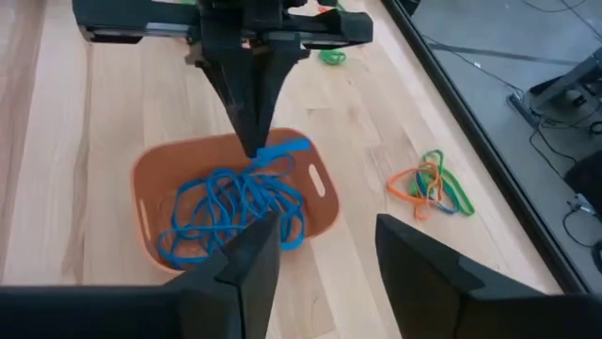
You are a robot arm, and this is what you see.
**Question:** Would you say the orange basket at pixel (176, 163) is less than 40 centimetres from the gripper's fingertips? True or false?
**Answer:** True.

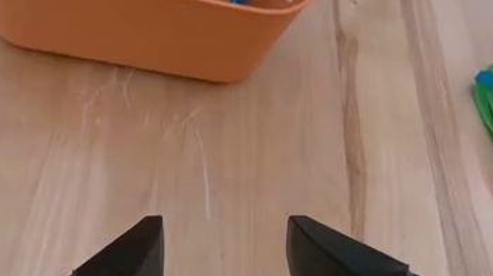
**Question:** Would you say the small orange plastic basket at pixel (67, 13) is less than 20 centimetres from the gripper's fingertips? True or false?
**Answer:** True.

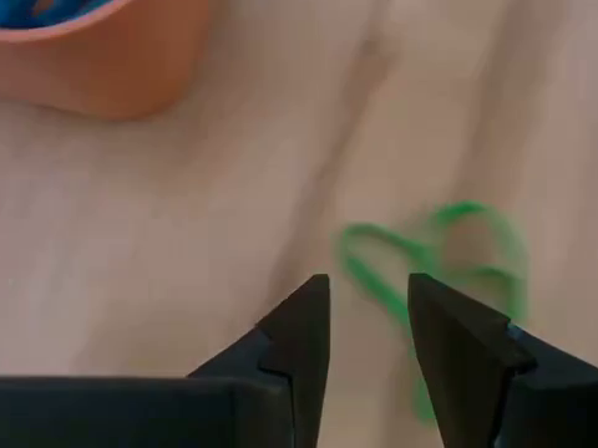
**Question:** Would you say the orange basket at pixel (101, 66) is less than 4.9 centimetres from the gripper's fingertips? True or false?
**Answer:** False.

